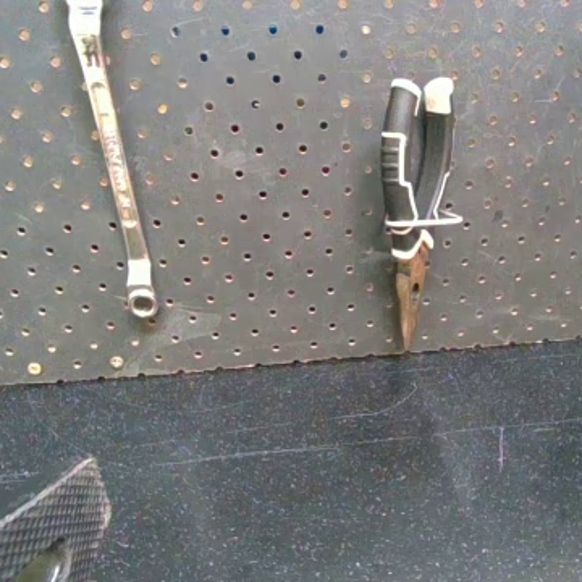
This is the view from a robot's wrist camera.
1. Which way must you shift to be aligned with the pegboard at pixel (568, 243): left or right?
right
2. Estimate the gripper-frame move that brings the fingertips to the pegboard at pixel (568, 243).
right: 13.5 cm; down: 5.6 cm; forward: 27.4 cm
